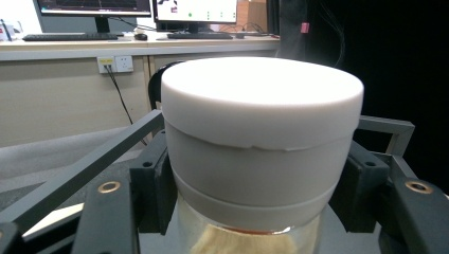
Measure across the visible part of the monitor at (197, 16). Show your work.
Physical size ≈ 60.2 cm
Edges: (154, 16), (236, 16)
Size in pixels = 236 - 154 = 82 px
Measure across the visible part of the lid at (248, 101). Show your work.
Physical size ≈ 5.3 cm
Edges: (162, 98), (360, 107)
Size in pixels = √((360 - 162)² + (107 - 98)²) = 198 px
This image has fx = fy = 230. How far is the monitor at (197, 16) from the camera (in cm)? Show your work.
Distance = focal length × physical size / size in pixels = 230 × 60.2 / 82 = 168.9 cm
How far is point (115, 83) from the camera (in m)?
1.318
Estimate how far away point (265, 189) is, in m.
0.060
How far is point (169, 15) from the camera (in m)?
1.581
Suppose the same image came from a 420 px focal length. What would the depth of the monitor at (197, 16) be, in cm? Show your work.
Distance = focal length × physical size / size in pixels = 420 × 60.2 / 82 = 308.3 cm
